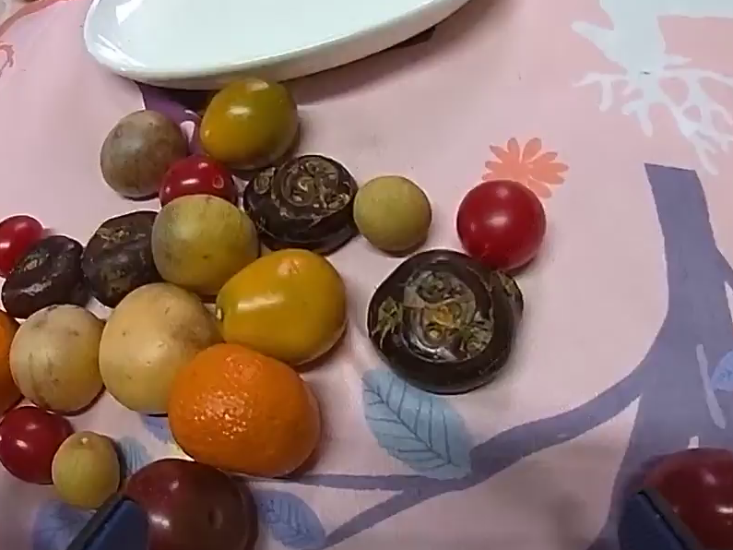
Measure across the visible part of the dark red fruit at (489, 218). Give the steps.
Actual size ≈ 2.9 cm
Edge pixels: (460, 204), (539, 243)
Size in pixels = sqrt((539 - 460)^2 + (243 - 204)^2) = 88 px
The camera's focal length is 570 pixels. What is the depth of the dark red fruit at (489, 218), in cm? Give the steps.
Depth = focal length * actual size / size in pixels = 570 * 2.9 / 88 = 18.8 cm
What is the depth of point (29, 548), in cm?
17.5
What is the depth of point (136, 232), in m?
0.21
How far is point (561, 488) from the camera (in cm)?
16.3
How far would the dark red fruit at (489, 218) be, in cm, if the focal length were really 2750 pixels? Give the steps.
Depth = focal length * actual size / size in pixels = 2750 * 2.9 / 88 = 90.6 cm
